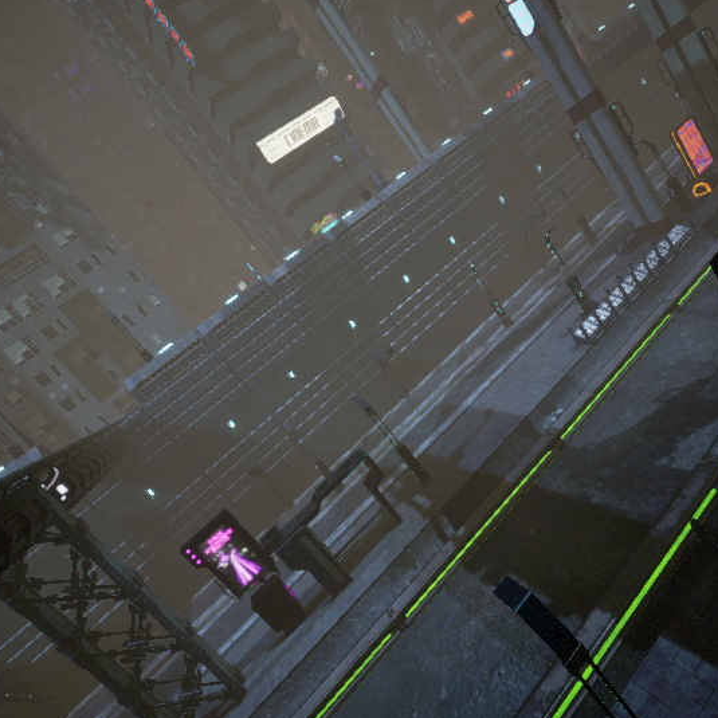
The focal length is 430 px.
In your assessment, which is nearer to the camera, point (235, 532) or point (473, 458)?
point (235, 532)

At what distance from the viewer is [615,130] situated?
25.7m

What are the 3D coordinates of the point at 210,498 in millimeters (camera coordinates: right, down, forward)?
(-10206, 9610, 29811)

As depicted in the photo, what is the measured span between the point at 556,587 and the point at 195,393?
2431 centimetres

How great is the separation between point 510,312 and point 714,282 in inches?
573

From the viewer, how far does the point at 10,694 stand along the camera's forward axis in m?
24.9

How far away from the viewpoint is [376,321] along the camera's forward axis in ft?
112

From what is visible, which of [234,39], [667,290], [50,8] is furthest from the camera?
[50,8]

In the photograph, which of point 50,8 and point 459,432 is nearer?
point 459,432

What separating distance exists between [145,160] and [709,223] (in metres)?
69.8

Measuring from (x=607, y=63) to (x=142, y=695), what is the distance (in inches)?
2223

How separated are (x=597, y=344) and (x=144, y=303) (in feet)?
127

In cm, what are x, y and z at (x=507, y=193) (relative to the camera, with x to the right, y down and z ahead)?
(1356, -1496, 3864)

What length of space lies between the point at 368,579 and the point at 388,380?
705 inches

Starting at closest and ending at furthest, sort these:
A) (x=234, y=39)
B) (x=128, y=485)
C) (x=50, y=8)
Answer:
(x=128, y=485) → (x=234, y=39) → (x=50, y=8)

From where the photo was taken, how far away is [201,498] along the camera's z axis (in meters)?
29.7

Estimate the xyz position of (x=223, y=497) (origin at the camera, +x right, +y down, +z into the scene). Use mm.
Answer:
(-9390, 9628, 30135)

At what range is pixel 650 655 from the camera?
31.1 ft

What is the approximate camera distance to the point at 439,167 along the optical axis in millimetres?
36739

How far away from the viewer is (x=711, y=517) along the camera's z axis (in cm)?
1212

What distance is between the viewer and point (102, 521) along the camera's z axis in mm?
27964

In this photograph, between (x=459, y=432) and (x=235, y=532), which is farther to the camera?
(x=459, y=432)

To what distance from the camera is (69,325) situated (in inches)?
1571
